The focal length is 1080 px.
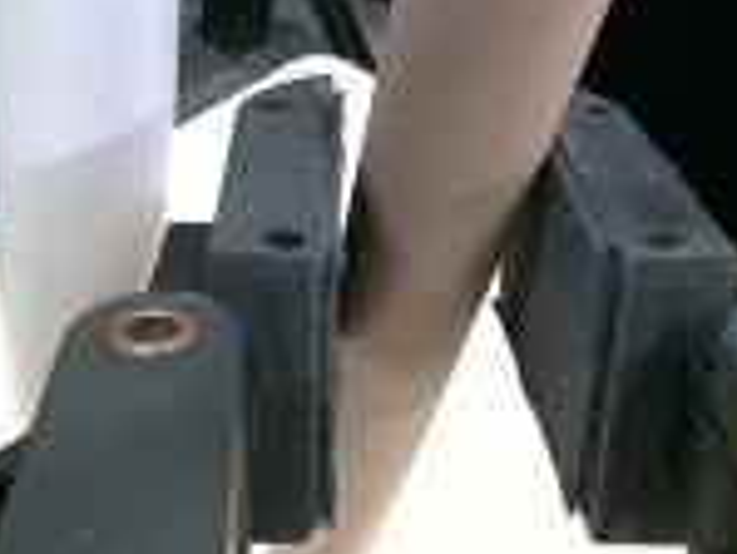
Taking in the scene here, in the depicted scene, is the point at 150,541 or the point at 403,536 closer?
the point at 150,541

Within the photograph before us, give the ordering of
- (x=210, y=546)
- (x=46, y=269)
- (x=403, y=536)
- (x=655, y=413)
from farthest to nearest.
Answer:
(x=403, y=536) → (x=46, y=269) → (x=655, y=413) → (x=210, y=546)

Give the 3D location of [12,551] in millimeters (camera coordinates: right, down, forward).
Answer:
(-18, 14, 57)

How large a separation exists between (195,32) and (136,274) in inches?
66.41

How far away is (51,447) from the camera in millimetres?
64

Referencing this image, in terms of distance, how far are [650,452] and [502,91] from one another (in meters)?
0.031

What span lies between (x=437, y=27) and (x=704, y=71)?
1.352 m

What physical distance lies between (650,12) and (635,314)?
135.6 centimetres

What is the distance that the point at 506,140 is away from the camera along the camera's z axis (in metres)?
0.091

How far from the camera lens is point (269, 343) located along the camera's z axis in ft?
0.274

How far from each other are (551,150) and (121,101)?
0.040m

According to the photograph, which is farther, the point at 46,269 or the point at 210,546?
the point at 46,269

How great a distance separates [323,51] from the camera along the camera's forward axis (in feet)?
5.815

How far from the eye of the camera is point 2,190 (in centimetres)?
10.7

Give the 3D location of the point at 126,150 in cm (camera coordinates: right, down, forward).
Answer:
(-2.4, -1.3, 10.5)

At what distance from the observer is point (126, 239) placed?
10.5 cm

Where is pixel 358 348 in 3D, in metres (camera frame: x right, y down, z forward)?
(-0.001, 0.007, 0.109)

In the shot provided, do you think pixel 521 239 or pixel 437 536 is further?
pixel 437 536

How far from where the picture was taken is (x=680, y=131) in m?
1.424

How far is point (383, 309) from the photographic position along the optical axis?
0.104m

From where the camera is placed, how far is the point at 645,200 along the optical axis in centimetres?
8.8

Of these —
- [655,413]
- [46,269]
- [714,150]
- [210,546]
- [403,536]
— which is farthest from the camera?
[714,150]
